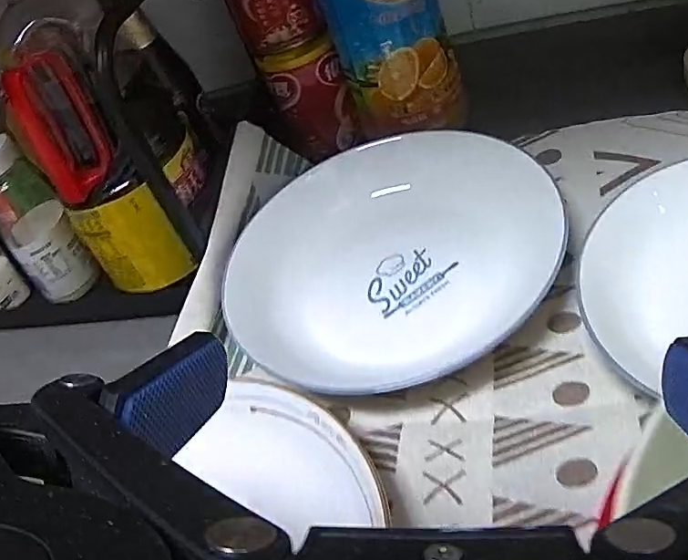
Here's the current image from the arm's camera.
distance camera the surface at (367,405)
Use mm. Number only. 364
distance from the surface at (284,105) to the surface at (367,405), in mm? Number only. 258
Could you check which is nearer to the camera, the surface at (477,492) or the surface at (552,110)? surface at (477,492)
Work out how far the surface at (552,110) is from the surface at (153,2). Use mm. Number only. 324
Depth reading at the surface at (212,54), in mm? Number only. 533
